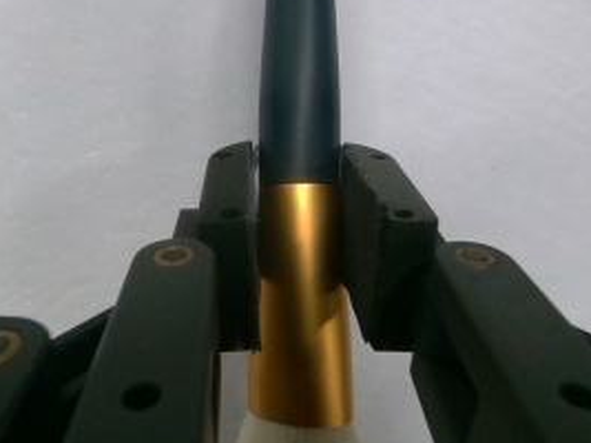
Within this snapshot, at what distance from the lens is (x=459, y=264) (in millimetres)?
79

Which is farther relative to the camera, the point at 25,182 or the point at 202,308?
the point at 25,182

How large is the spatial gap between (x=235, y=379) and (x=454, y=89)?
0.100 meters

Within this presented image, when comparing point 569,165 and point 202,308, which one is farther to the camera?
point 569,165

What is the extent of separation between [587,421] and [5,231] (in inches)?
4.94

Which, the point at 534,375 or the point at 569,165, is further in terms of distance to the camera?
the point at 569,165

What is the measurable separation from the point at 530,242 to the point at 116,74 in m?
0.124

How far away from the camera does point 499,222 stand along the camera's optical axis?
139 millimetres

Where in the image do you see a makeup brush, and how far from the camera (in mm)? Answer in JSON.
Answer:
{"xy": [302, 286], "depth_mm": 100}

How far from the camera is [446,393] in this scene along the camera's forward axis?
0.256 ft

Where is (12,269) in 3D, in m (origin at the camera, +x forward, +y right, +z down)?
(0.118, -0.072, 0.012)

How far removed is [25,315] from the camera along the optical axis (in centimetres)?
11.8

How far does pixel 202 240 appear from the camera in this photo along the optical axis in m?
0.083

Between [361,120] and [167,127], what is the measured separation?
0.053 m

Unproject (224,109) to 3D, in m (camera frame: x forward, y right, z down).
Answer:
(0.129, -0.019, -0.030)

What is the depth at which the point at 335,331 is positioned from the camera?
10.1 cm

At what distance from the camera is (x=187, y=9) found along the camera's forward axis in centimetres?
12.9

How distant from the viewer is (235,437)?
0.383 ft
